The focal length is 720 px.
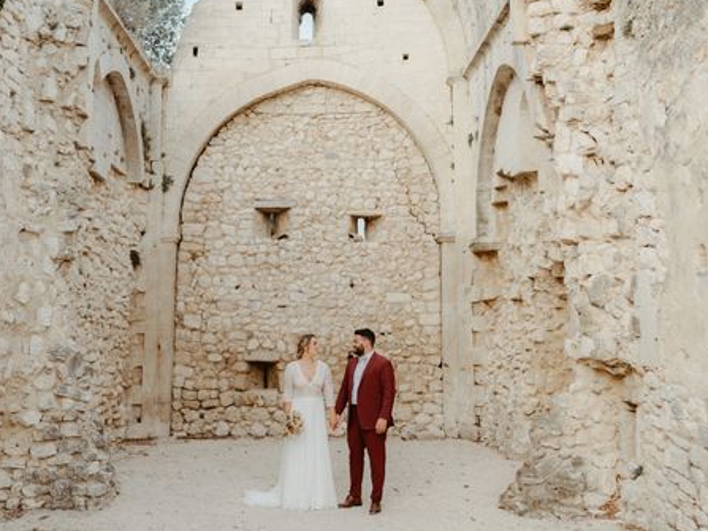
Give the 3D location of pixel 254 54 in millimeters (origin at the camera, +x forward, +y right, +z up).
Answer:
(11540, -1618, 3413)

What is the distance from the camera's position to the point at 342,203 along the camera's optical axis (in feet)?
37.3

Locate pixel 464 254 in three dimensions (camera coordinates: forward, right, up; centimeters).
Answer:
(1094, 166, 17)

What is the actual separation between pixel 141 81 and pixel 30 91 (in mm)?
4597

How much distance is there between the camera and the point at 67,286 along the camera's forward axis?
6.89m

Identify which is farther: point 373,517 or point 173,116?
point 173,116

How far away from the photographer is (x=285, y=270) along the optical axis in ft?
36.8

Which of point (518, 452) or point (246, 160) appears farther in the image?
point (246, 160)

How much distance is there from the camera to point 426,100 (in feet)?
37.7

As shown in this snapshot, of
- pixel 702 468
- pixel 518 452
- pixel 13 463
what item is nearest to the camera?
pixel 702 468

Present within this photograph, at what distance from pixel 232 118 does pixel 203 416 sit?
4674mm

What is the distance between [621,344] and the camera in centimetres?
592

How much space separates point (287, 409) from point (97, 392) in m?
3.71

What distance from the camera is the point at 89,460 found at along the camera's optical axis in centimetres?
636

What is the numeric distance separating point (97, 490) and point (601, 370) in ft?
14.6

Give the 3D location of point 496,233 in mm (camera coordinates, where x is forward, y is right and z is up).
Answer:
(10467, 2047, 462)

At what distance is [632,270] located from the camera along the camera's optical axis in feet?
19.1

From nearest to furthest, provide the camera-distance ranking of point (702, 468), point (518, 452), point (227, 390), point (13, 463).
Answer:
point (702, 468) → point (13, 463) → point (518, 452) → point (227, 390)

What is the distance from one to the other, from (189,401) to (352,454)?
485cm

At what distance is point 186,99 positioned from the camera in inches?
449

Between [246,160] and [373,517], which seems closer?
[373,517]

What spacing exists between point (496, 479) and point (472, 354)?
3100mm

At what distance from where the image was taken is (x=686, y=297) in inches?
193
